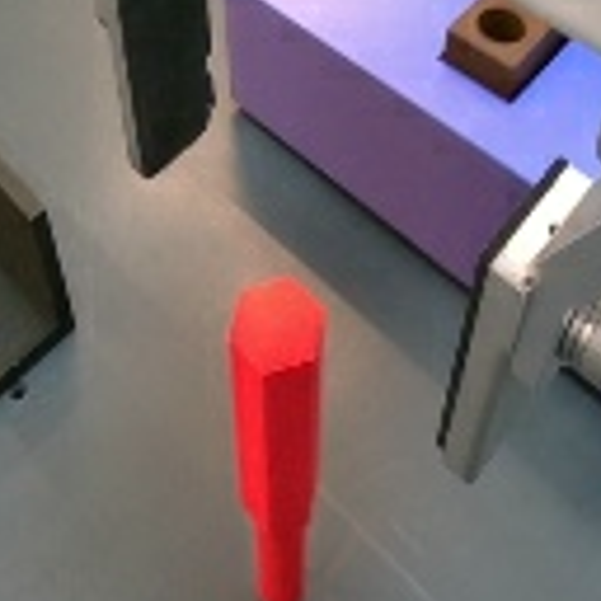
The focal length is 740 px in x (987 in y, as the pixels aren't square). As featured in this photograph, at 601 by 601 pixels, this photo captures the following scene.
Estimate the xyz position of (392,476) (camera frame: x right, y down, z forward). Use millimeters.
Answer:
(33, 47, 260)

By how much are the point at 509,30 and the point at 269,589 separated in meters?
0.188

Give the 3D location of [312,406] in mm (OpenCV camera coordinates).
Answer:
(3, 19, 171)

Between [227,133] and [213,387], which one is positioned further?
[227,133]

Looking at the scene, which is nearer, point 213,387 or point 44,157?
point 213,387

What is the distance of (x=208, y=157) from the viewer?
349 millimetres

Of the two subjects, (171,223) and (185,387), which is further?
(171,223)

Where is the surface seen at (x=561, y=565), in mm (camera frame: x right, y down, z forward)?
(88, 67, 243)

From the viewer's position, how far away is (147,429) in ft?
0.884

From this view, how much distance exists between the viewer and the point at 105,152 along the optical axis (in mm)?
351

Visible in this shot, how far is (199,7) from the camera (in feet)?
0.543

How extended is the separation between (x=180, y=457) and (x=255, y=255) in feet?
0.267

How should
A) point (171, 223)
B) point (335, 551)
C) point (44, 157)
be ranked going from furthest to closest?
point (44, 157)
point (171, 223)
point (335, 551)

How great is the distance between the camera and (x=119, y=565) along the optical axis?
241 millimetres

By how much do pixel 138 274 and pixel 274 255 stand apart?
0.058 meters

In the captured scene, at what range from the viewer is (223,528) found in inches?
9.79

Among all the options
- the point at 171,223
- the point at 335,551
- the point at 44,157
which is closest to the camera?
the point at 335,551

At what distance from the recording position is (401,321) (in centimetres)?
29.8

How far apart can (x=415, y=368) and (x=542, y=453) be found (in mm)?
52

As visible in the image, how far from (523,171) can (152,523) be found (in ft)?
0.519

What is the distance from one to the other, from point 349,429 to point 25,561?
12.0cm

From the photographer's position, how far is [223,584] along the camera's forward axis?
0.238m

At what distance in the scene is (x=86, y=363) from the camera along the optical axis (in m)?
0.286
